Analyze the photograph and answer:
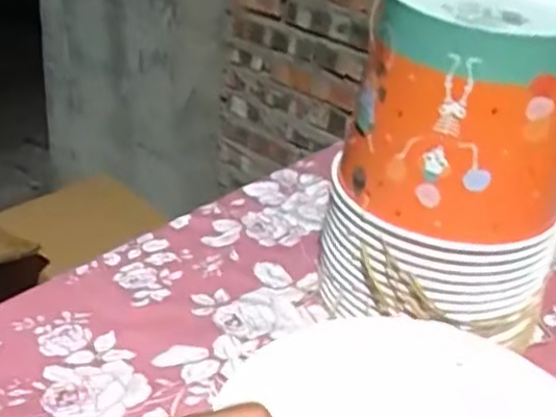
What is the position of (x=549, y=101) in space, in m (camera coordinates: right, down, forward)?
(0.156, -0.062, 0.430)

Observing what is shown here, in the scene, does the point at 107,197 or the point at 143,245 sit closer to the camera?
the point at 143,245

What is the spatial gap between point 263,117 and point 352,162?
1021mm

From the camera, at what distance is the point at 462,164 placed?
0.45 meters

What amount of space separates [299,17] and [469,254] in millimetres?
957

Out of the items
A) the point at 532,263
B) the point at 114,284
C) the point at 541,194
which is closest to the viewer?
the point at 541,194

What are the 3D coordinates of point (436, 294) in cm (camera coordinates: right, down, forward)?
(10.5, 5.7, 49.0)

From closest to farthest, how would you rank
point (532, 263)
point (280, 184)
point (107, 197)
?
1. point (532, 263)
2. point (280, 184)
3. point (107, 197)

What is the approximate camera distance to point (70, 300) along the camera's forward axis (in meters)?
0.53

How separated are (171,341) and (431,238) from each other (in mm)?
192

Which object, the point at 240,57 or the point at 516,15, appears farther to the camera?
the point at 240,57

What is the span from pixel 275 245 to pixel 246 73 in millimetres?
897

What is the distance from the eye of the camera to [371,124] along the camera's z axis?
46.7 cm

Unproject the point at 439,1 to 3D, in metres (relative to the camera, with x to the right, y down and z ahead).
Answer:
(0.103, -0.132, 0.473)

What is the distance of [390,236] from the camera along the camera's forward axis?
474 mm

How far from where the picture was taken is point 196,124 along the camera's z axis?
1.55m

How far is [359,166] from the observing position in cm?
48.6

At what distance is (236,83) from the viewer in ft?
4.90

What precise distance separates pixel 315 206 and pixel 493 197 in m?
0.24

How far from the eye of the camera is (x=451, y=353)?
340 millimetres

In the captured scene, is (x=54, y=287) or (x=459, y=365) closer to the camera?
(x=459, y=365)

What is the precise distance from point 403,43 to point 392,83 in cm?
2.5

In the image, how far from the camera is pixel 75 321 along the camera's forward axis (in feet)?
1.70
